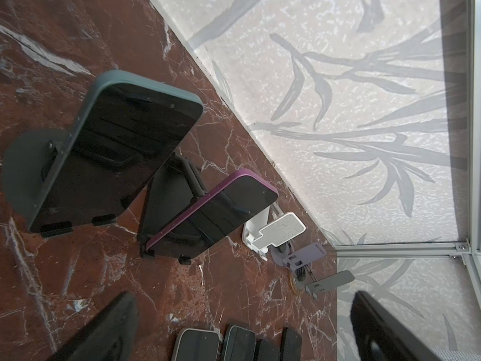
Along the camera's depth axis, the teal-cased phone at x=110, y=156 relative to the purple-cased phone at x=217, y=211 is closer.
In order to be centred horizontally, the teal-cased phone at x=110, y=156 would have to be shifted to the right.
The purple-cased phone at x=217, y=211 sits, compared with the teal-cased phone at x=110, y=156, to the right in the photo.
